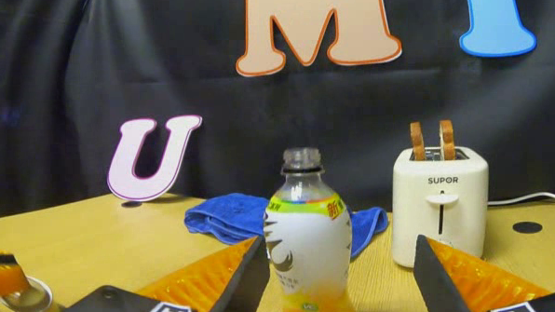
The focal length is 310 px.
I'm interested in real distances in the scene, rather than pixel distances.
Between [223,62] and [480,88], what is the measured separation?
520 millimetres

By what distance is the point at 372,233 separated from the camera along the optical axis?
1.376 feet

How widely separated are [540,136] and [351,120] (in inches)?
13.83

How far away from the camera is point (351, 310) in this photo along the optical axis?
0.661 ft

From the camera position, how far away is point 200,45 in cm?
63.0

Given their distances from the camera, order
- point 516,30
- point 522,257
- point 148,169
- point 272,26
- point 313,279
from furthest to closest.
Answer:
point 148,169 → point 272,26 → point 516,30 → point 522,257 → point 313,279

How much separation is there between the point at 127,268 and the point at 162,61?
1.809 feet

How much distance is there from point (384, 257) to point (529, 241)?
8.19 inches

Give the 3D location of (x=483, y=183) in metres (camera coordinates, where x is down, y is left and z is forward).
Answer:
(0.041, -0.208, 0.251)

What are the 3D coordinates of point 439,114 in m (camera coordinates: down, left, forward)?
(-0.077, -0.273, 0.445)

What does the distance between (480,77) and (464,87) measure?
3.5 centimetres

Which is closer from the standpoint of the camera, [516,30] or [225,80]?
[516,30]

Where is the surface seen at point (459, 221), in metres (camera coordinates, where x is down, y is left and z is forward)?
(0.085, -0.182, 0.261)

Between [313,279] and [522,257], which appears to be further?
[522,257]

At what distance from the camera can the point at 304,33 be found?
1.681ft

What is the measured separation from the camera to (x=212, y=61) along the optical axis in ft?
2.04

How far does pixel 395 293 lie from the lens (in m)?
0.27

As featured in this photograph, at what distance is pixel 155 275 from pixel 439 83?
0.56m

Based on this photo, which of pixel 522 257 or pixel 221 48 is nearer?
pixel 522 257

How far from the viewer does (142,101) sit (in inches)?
28.59

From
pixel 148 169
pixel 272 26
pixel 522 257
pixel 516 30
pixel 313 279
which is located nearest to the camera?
pixel 313 279

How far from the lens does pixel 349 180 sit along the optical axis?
1.788ft

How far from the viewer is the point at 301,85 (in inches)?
21.28
